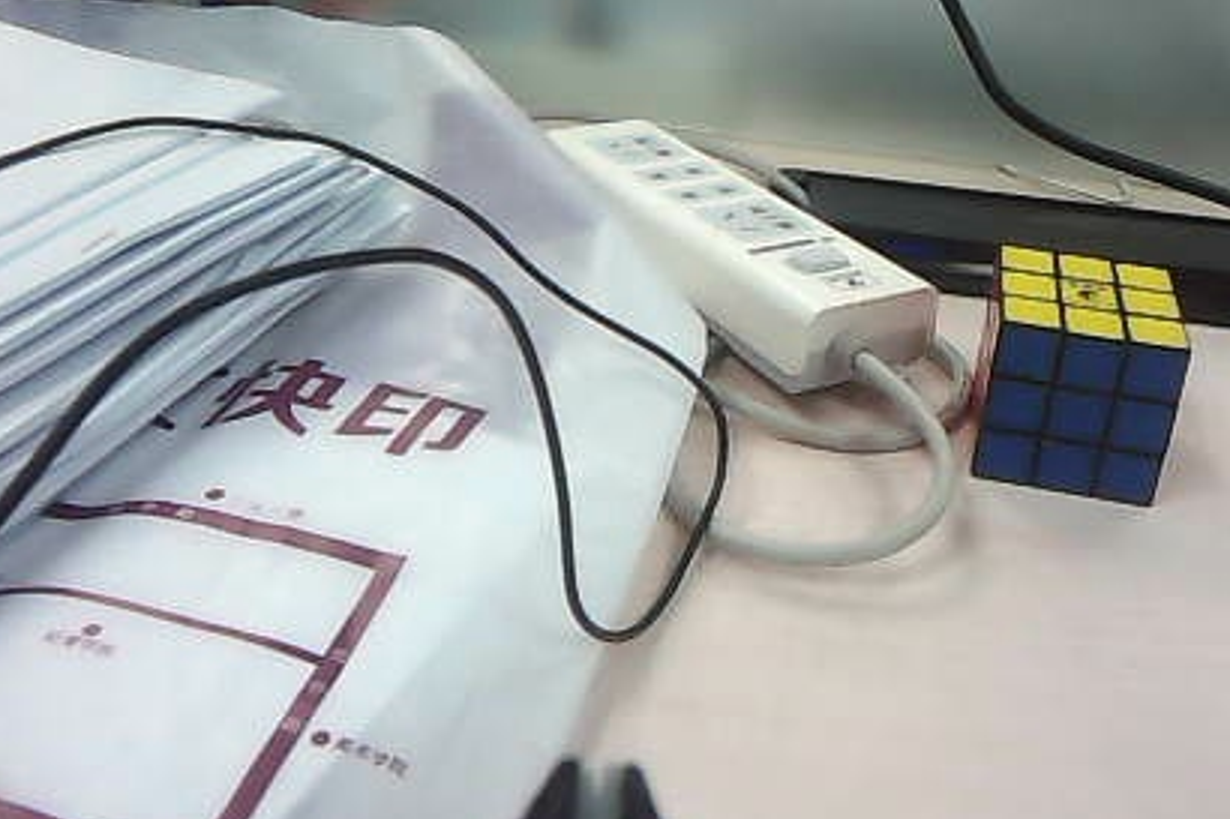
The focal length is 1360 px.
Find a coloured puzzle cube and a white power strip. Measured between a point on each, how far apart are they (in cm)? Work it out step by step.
Coloured puzzle cube: pixel (1084, 376), depth ≈ 41.7 cm
White power strip: pixel (754, 244), depth ≈ 48.3 cm
Difference across the image ≈ 10.8 cm
Depth difference = 48.3 - 41.7 = 6.6 cm
Straight-line distance = √(difference across the image² + depth difference²) = √(10.8² + 6.6²) = 12.7 cm
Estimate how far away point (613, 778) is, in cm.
31.1
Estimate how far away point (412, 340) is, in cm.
41.6
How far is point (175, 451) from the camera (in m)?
0.356
